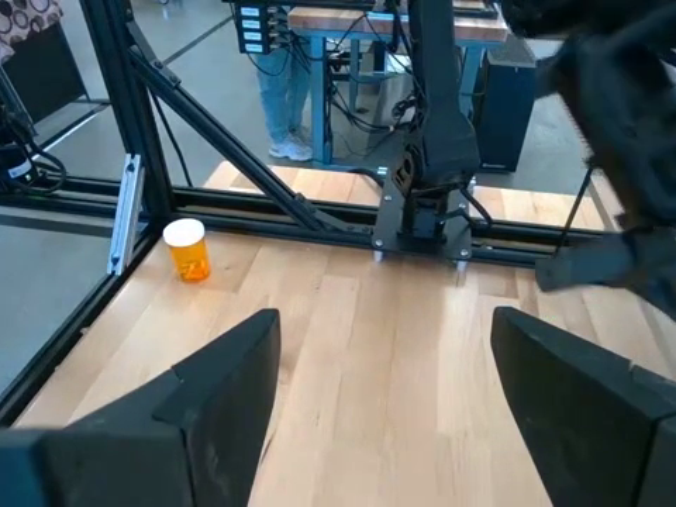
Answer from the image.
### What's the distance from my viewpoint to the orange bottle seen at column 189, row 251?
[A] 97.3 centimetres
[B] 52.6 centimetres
B

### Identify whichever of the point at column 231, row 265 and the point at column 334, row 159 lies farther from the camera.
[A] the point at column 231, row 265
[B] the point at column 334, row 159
B

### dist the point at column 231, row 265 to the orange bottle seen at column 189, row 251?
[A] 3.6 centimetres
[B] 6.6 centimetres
B

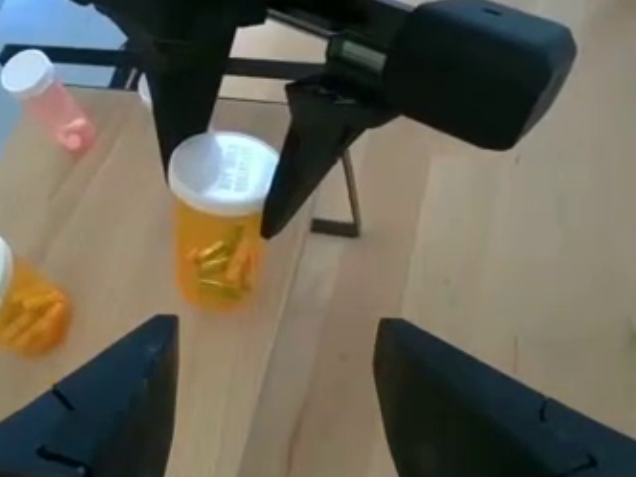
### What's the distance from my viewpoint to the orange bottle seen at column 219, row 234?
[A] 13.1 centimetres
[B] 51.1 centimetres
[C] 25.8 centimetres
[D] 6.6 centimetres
C

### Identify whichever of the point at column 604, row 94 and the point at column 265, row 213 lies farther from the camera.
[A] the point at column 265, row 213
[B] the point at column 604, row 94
B

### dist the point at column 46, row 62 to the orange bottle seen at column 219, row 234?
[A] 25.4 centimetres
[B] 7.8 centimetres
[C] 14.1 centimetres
C

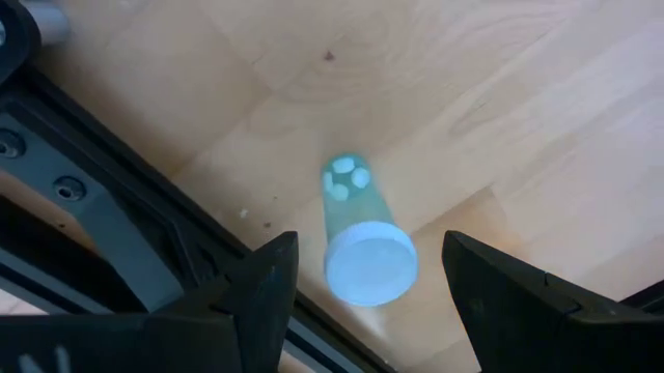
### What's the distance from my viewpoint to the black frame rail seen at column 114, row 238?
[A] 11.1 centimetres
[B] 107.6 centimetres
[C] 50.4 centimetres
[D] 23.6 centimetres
A

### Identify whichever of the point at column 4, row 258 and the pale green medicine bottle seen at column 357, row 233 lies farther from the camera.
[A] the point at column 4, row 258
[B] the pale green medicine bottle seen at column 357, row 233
A

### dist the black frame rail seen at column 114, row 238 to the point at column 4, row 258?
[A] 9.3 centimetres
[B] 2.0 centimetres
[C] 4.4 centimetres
C

